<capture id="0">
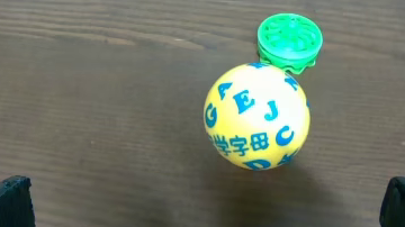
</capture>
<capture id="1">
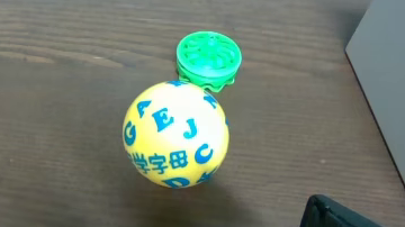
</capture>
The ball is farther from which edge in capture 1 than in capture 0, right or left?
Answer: right
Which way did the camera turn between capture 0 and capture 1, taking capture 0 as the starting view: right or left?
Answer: right
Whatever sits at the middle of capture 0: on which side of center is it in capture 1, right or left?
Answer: left
